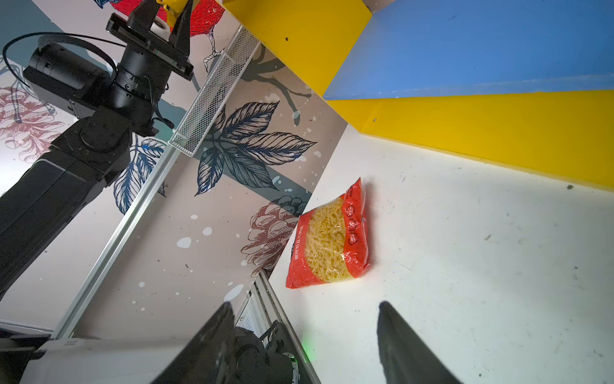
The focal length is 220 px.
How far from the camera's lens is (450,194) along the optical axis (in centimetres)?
31.1

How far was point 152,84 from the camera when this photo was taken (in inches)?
12.28

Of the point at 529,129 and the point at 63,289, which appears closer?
the point at 529,129

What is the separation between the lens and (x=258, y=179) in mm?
634

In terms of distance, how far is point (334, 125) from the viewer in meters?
0.712

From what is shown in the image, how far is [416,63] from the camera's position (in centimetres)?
27.5

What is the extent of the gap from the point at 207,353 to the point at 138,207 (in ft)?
1.808

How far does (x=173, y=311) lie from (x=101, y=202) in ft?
1.038

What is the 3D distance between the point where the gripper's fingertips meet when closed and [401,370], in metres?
0.040

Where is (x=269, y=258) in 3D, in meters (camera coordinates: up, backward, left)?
(-0.205, -0.679, 0.114)

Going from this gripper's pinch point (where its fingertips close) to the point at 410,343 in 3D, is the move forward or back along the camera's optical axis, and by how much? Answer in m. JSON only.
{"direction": "back", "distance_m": 0.025}

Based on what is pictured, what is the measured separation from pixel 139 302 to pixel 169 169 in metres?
0.329

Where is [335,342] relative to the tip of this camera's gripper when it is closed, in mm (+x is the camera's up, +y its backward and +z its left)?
(-183, -254, -50)

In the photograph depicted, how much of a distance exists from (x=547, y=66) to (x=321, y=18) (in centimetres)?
41.8

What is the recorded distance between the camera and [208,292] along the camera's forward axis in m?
0.617

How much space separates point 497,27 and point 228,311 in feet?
0.983

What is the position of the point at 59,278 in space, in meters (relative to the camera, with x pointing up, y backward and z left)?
(-0.186, -0.475, 0.544)

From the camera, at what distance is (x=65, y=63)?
0.276 metres

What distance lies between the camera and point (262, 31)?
427 millimetres

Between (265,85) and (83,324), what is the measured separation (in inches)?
27.95

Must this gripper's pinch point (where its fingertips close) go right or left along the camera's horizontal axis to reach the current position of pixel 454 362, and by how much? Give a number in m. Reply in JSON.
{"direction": "right", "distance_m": 0.158}

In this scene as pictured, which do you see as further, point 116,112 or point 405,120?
point 405,120

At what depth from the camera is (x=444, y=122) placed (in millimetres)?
365

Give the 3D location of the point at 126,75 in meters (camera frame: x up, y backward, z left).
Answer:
(0.148, -0.298, 0.248)

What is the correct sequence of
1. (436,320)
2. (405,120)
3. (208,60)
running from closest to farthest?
(436,320), (405,120), (208,60)

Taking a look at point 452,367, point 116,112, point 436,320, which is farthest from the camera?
point 116,112

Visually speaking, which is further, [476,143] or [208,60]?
[208,60]
